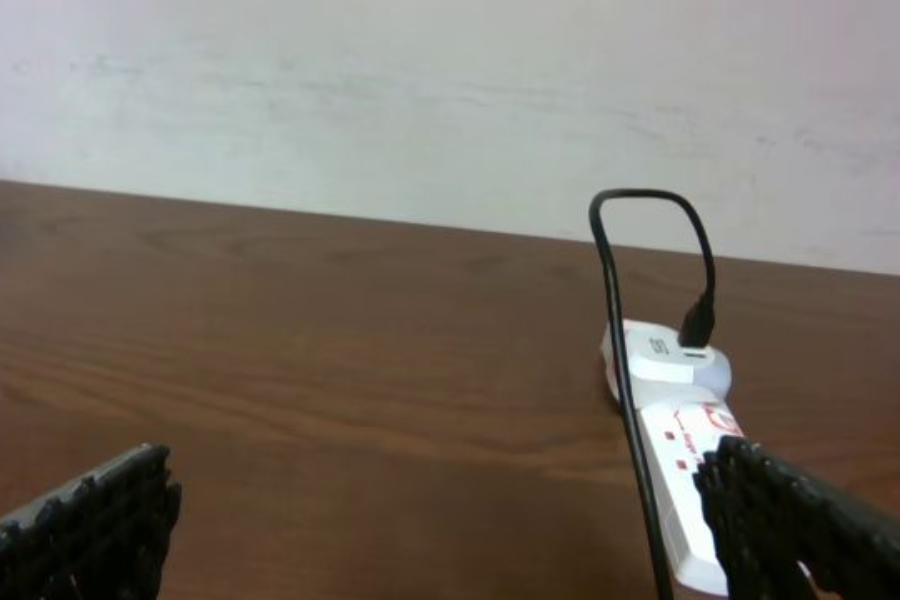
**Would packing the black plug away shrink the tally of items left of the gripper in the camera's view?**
no

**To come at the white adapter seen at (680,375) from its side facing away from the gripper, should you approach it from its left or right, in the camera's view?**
right

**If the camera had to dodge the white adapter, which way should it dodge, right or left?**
left

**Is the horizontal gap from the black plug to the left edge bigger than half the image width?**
yes

